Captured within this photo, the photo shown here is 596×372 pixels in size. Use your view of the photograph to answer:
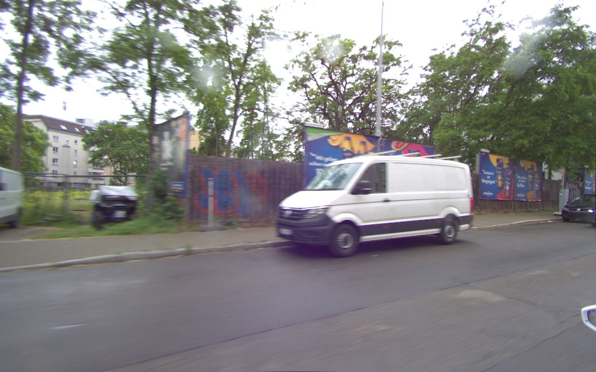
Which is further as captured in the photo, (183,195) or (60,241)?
(183,195)

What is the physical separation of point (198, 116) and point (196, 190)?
22.7 metres

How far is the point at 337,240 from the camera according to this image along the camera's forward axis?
21.8 ft

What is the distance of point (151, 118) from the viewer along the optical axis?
14262 mm

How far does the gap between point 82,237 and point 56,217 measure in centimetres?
628

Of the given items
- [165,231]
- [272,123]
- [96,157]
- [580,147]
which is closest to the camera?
[165,231]

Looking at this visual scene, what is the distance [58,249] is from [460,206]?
10180 millimetres

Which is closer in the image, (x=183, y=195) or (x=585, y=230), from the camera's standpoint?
(x=183, y=195)

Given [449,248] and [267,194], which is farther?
[267,194]

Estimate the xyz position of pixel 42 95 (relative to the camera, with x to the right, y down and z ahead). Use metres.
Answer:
(-15.29, -5.31, 18.09)

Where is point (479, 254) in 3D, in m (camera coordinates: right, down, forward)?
(3.96, 1.41, 6.76)

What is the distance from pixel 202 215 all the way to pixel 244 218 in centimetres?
142

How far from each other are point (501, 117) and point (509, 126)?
253 centimetres

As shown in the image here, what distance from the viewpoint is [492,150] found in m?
19.5

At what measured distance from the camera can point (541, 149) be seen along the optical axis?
58.6 feet

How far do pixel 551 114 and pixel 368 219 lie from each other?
17.5 metres

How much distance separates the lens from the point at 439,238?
27.6ft

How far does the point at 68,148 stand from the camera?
75.6 m

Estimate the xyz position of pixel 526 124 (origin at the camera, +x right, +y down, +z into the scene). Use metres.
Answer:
(13.30, -3.63, 17.96)

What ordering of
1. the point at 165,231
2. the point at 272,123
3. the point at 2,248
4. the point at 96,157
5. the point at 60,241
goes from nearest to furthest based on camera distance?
the point at 2,248, the point at 60,241, the point at 165,231, the point at 272,123, the point at 96,157

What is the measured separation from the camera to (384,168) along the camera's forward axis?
7178mm

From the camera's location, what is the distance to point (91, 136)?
69.2 m

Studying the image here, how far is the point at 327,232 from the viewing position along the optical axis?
650cm
